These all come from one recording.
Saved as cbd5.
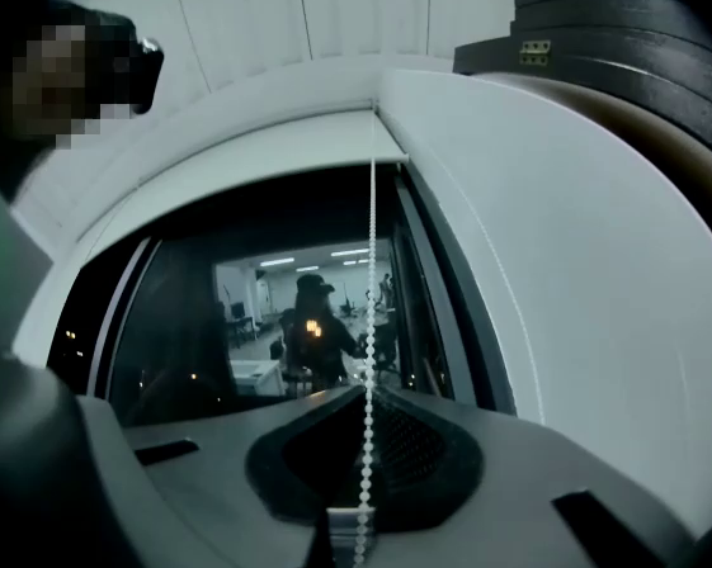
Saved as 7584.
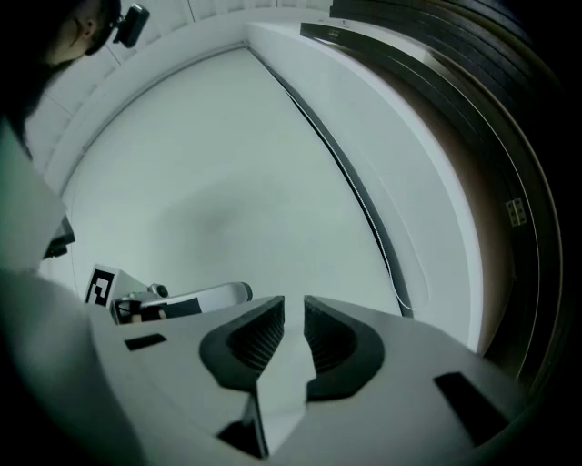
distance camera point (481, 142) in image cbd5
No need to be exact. Roughly 20cm from the viewpoint.
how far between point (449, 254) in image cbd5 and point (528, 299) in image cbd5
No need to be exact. I get 16cm.
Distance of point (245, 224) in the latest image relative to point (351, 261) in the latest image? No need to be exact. They're about 37cm apart.
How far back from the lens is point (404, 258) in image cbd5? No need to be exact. Its depth is about 37cm.
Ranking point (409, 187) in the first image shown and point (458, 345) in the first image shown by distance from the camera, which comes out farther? Point (409, 187) in the first image shown.
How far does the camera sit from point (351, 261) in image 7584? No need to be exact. Around 43cm.
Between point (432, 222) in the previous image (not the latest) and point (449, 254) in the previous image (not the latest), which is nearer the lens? Point (449, 254) in the previous image (not the latest) is closest.
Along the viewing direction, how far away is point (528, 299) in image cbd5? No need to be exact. It's 16cm away.
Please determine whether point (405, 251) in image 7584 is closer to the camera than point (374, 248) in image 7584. yes
